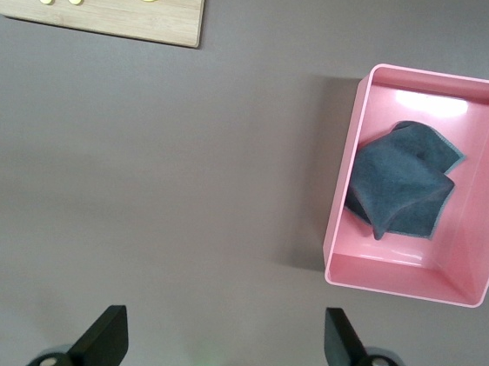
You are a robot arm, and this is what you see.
Input: What is the forward (approach-axis) distance from the jaw tips to the cloth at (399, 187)? (Unit: inches) No need to be exact. Number only.
Output: 15
Input: The gripper needs to line up with the cloth; what side-to-side move does that take? (Unit: inches) No need to be exact. Number only. Use signs: + is right.
Output: 10
